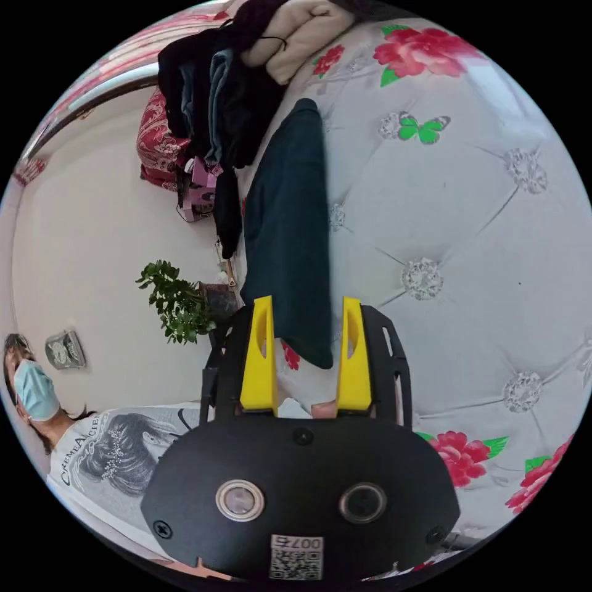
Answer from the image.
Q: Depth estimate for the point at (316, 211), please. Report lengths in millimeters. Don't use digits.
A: two hundred eight millimetres
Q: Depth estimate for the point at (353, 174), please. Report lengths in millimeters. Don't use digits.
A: one hundred sixty-five millimetres
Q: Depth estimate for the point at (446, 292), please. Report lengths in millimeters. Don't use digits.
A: one hundred seven millimetres
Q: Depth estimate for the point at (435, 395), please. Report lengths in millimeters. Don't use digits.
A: one hundred seventeen millimetres
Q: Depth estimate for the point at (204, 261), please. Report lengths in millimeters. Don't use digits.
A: one thousand one hundred fifty-three millimetres
